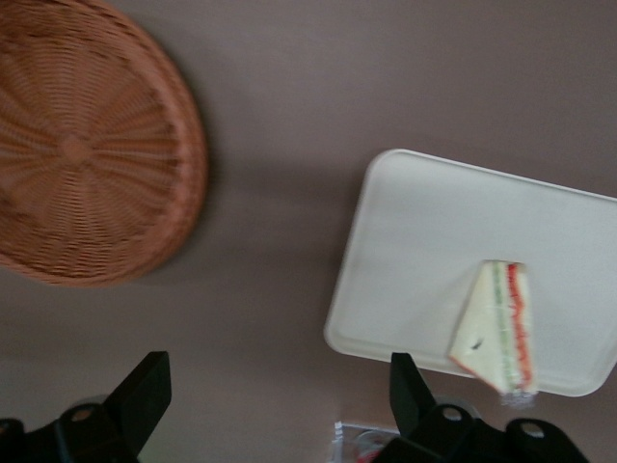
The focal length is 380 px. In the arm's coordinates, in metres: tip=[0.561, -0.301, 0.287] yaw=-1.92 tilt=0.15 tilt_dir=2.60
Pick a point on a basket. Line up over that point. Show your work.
Basket: pixel (103, 145)
Spot straight below the gripper: (305, 206)
Offset right in the image: about -0.217 m
Offset up in the image: about 0.071 m
Image right, in the arm's axes = (cos(yaw), sin(yaw)) = (cos(-1.92), sin(-1.92)) = (-0.342, -0.940)
Image up, in the arm's axes = (-sin(yaw), cos(yaw)) = (0.940, -0.342)
Move = offset right * image right + offset up * image up = -0.217 * (-0.342, -0.940) + 0.071 * (0.940, -0.342) = (0.141, 0.180) m
Target = tip + move = (0.561, -0.301) + (0.141, 0.180) = (0.702, -0.121) m
Distance to move = sqrt(0.141^2 + 0.180^2) = 0.229 m
Already lined up (within 0.02 m)? 0.229 >= 0.02, so no
